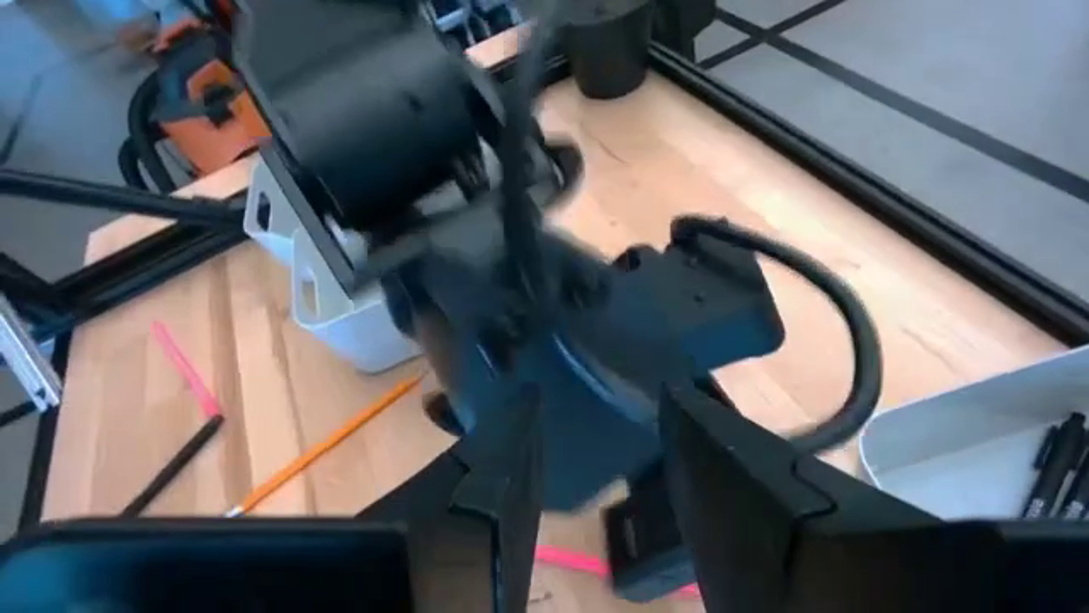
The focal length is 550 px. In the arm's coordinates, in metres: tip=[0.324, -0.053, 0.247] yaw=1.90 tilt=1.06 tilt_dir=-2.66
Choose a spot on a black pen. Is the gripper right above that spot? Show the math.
Black pen: pixel (1064, 441)
Where the gripper would land: (661, 559)
Error right in the image ≈ 0.218 m
Error up in the image ≈ 0.080 m
Image right, in the arm's axes = (cos(yaw), sin(yaw)) = (cos(1.90), sin(1.90)) = (-0.323, 0.946)
Image up, in the arm's axes = (-sin(yaw), cos(yaw)) = (-0.946, -0.323)
Move = error right * image right + error up * image up = 0.218 * (-0.323, 0.946) + 0.080 * (-0.946, -0.323) = (-0.146, 0.180) m
Target = tip + move = (0.324, -0.053) + (-0.146, 0.180) = (0.178, 0.127) m
Length of the move = sqrt((-0.146)^2 + 0.180^2) = 0.232 m
Lined up (within 0.02 m)? 0.232 >= 0.02, so no
